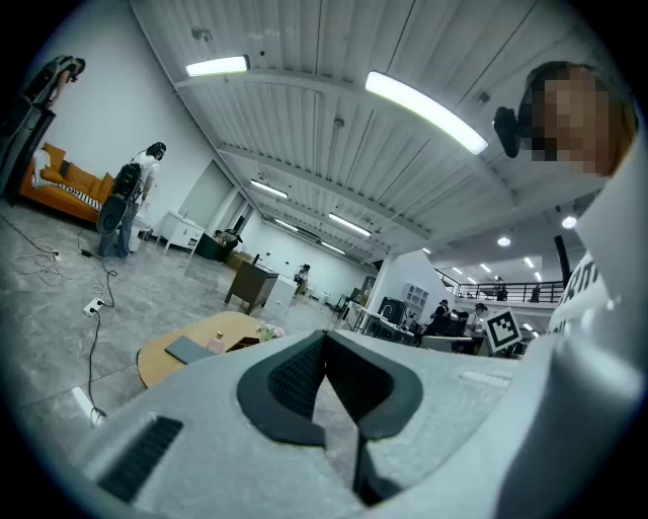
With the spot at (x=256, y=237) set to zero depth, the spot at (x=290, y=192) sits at -1.29 m.
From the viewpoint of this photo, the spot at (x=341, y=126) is 1.68 m away.
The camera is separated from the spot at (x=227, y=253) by 4.81 m.
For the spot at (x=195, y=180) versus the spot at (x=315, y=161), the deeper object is the spot at (x=195, y=180).
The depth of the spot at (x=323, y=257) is 5.70 m.
